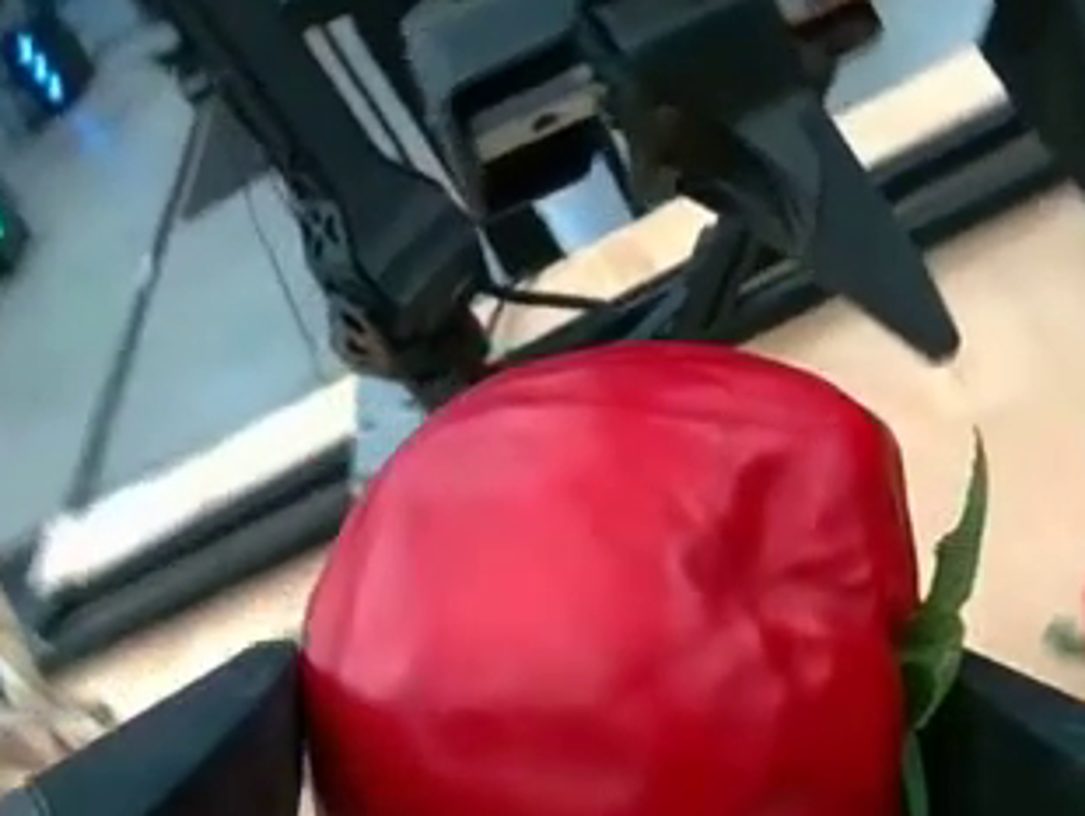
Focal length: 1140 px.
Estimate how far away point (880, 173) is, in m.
0.629
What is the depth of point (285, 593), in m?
0.676
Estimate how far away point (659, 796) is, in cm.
8.7
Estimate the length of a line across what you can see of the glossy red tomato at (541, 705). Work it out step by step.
True span ≈ 5.1 cm
Edge pixels: (309, 705), (908, 705)
Apparent span = 908 − 309 = 599 px
